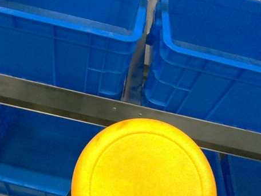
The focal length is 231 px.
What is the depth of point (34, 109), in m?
0.51
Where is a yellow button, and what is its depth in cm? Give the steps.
Pixel: (143, 180)
Endpoints: (71, 181), (215, 181)
Span in the image = 215 - 71 = 144 px
Physical span ≈ 4.3 cm
Distance from the camera = focal length · physical span / span in the image = 231 · 4.3 / 144 = 6.9 cm
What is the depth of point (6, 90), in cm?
47.5
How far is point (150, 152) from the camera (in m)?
0.07
